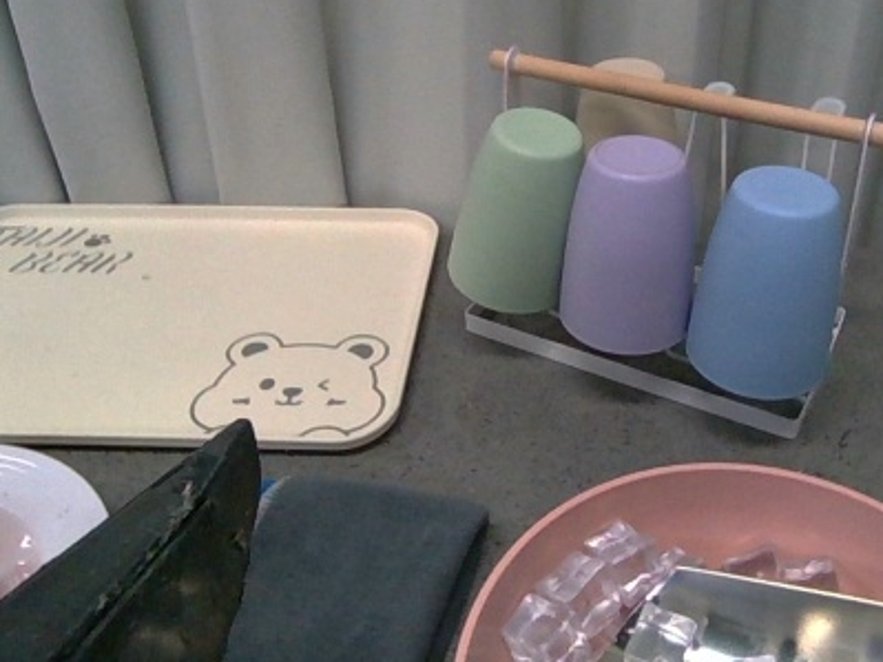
distance, fingertips to the cup rack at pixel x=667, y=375: 450 millimeters
